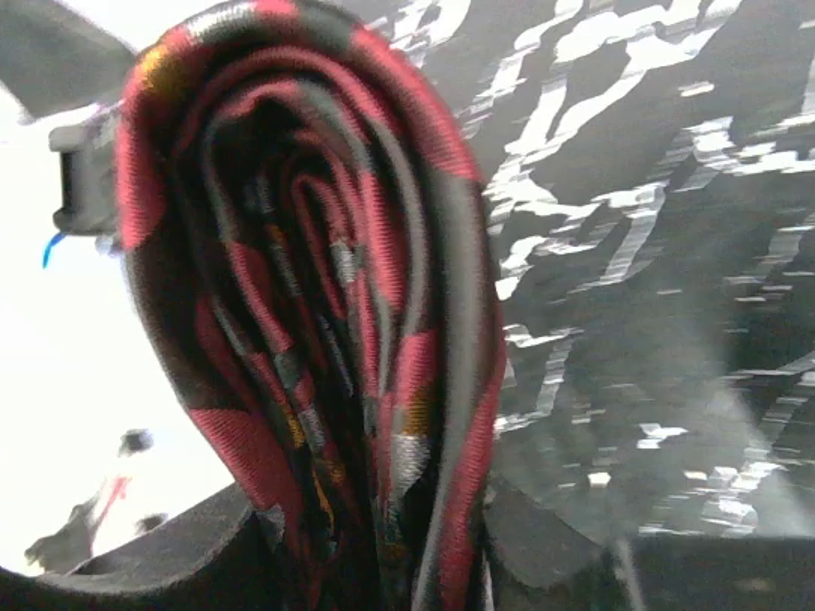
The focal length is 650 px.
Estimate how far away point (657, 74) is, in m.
0.238
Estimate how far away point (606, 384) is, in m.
0.266
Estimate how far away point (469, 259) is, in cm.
7.9
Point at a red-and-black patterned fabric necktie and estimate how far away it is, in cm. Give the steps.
Pixel: (304, 240)
Edges: (174, 386), (502, 338)
Apparent size = √((502 - 174)² + (386 - 338)²) = 331 px
True size ≈ 4.3 cm
Depth = focal length × true size / apparent size = 650 × 4.3 / 331 = 8.4 cm
